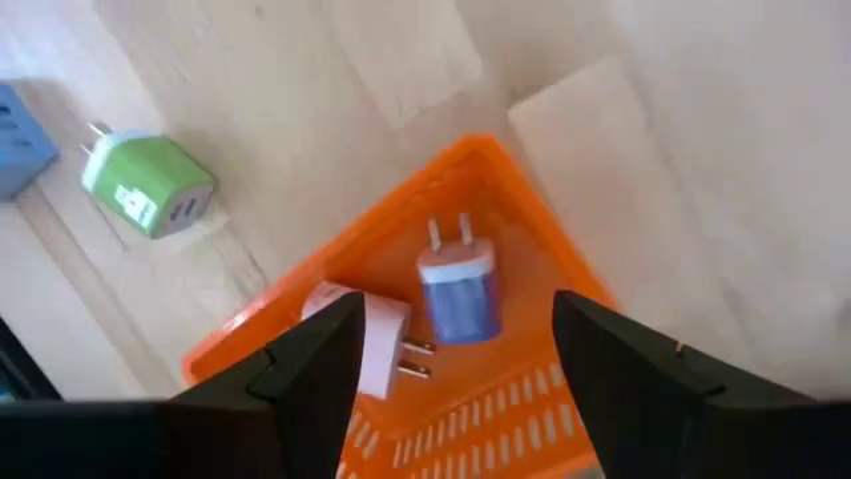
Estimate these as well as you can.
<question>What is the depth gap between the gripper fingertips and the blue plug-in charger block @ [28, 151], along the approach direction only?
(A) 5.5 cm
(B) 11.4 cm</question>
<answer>(B) 11.4 cm</answer>
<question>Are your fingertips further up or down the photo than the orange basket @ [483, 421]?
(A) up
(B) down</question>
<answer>(A) up</answer>
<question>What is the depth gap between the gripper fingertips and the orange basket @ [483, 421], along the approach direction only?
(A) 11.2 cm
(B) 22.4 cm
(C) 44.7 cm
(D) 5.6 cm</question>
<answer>(D) 5.6 cm</answer>
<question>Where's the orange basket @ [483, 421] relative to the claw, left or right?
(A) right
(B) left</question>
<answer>(A) right</answer>
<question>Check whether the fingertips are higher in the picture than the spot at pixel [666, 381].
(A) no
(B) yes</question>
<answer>(B) yes</answer>
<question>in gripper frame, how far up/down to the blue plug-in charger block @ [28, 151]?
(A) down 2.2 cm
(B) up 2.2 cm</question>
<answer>(B) up 2.2 cm</answer>
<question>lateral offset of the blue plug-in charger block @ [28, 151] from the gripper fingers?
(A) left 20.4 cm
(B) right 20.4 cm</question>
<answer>(A) left 20.4 cm</answer>
